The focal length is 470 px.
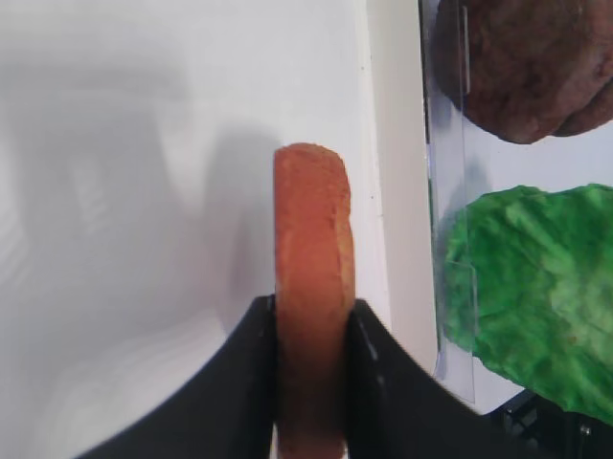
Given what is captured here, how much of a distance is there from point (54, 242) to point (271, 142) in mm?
88

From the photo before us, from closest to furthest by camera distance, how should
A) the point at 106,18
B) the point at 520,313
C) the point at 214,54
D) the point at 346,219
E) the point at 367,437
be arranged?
the point at 367,437
the point at 346,219
the point at 106,18
the point at 214,54
the point at 520,313

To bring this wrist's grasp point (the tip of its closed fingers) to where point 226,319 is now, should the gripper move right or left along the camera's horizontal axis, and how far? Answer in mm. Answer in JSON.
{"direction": "left", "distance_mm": 35}

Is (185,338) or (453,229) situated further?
(453,229)

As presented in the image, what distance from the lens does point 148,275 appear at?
17.6cm

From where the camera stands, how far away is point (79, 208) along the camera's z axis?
0.527ft

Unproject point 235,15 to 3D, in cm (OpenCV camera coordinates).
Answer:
(-2.8, -7.3, 18.0)

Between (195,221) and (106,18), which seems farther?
(195,221)

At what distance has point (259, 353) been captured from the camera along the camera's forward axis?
88 mm

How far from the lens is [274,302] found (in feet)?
0.369

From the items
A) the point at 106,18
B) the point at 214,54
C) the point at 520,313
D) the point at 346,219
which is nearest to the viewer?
the point at 346,219

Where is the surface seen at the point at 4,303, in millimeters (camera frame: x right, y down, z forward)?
(-98, 31, 152)

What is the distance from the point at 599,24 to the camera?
174mm

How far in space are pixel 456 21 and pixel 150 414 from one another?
221 millimetres

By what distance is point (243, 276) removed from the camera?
197mm

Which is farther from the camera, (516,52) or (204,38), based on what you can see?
(516,52)

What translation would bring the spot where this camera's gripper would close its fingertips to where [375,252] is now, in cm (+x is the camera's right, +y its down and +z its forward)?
(3.3, -0.5, 11.5)

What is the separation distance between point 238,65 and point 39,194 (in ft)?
0.277

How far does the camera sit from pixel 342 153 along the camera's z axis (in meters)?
0.214

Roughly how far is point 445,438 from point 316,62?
16.8 cm

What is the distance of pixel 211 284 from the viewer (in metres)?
0.189

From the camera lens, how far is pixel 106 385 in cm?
17.3

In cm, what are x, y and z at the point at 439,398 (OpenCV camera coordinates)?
(2.1, 3.0, 7.4)

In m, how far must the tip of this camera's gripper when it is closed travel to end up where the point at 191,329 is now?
0.084

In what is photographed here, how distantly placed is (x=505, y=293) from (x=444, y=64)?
0.424 feet

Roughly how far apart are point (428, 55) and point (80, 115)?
0.536ft

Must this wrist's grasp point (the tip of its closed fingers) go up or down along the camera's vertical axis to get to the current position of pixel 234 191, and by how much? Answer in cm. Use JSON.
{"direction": "up", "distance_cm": 3.5}
